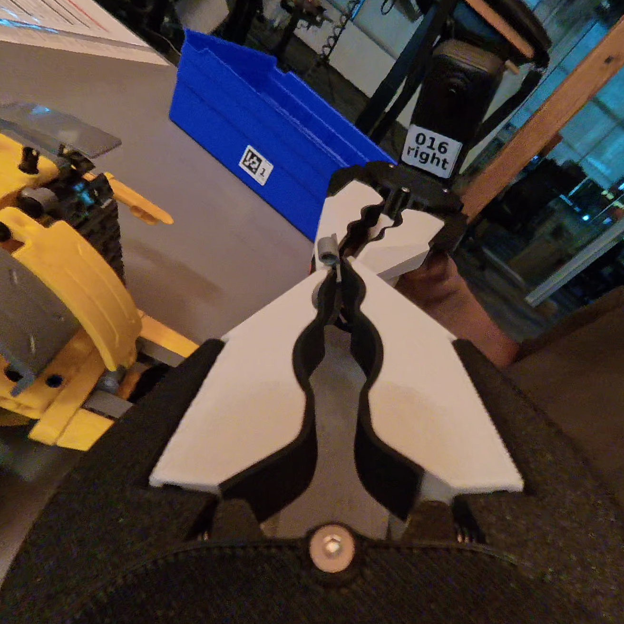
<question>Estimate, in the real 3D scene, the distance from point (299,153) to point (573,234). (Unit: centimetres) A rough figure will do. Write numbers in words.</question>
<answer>Four hundred ninety centimetres.</answer>
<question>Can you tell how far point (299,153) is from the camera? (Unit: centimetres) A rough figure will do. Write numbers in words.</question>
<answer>Forty-four centimetres.</answer>
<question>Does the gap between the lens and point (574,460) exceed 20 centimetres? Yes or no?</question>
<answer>No.</answer>
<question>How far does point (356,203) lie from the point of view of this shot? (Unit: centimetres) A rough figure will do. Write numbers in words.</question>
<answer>Twenty-two centimetres.</answer>
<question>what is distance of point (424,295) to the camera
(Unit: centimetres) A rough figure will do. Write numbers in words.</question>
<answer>Twenty-nine centimetres.</answer>
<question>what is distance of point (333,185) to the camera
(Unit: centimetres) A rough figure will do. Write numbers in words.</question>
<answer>Twenty-three centimetres.</answer>
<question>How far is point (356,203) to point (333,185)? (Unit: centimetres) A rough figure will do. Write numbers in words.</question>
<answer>Two centimetres.</answer>
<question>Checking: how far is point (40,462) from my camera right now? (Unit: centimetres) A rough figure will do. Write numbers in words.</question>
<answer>Twenty centimetres.</answer>
